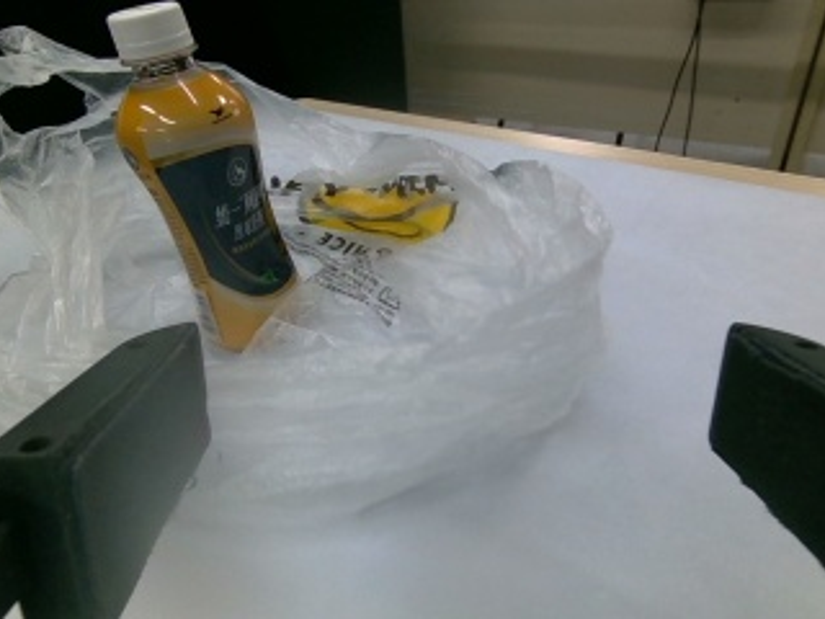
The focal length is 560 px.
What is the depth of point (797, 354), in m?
0.078
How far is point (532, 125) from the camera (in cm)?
167.0
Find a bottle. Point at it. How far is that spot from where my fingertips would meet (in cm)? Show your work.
Where the fingertips would meet: at (450, 341), depth ≈ 11.2 cm
Bottle: at (184, 119), depth ≈ 23.1 cm
Ahead = object depth - fingertip depth = 23.1 - 11.2 = 11.9 cm
Right of the fingertips ≈ -10.1 cm
Down from the fingertips ≈ -8.5 cm
Straight-line distance = √(ahead² + right² + down²) = √(11.9² + (-10.1)² + (-8.5)²) = 17.8 cm
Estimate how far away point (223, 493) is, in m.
0.228
